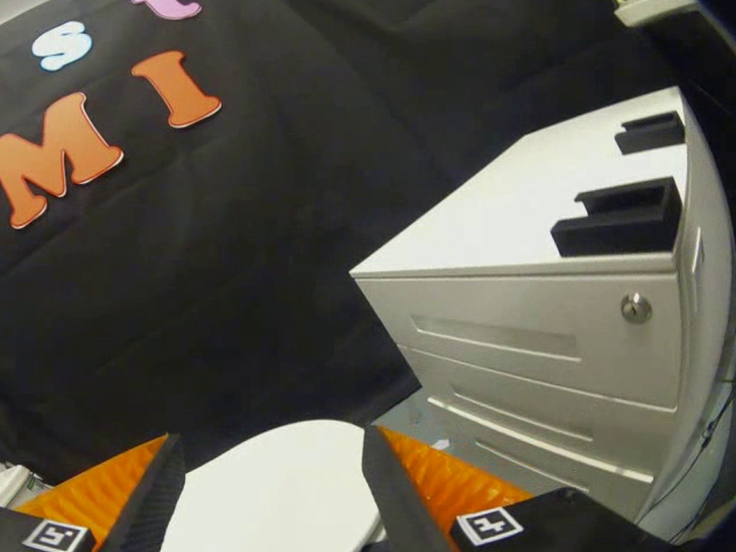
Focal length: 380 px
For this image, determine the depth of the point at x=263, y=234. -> Depth: 109 cm.
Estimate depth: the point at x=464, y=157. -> The camera is 135 cm from the point at x=464, y=157.
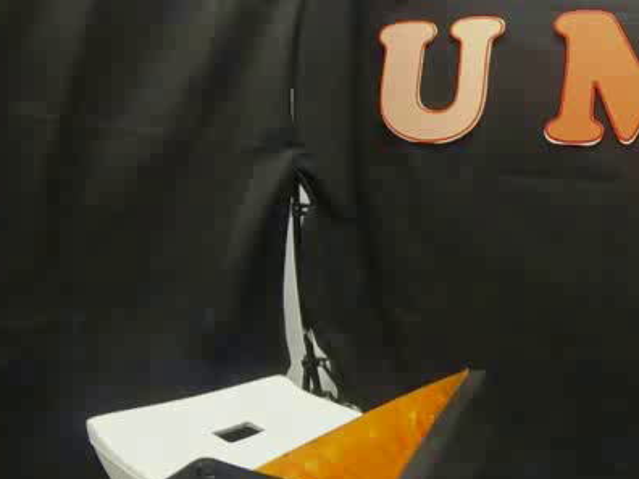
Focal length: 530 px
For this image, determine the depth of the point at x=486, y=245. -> Depth: 114 cm.
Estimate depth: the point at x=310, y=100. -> The camera is 135 cm from the point at x=310, y=100.
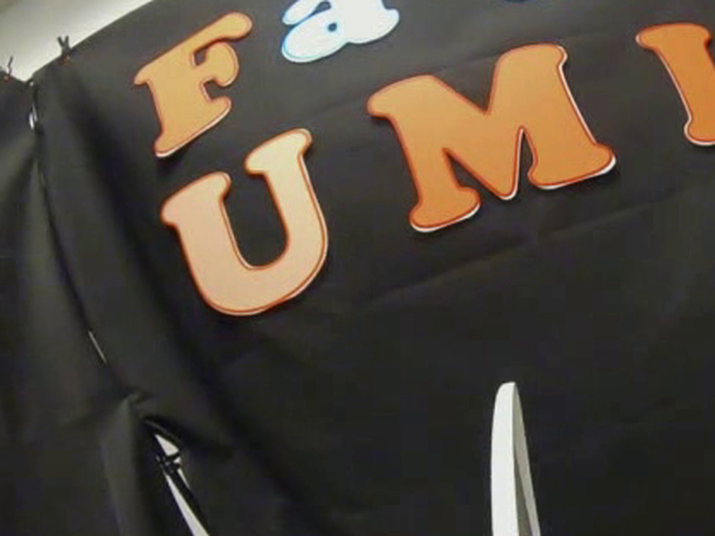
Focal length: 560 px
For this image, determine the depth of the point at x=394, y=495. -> Depth: 97 cm.
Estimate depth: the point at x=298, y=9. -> The camera is 108 cm from the point at x=298, y=9.
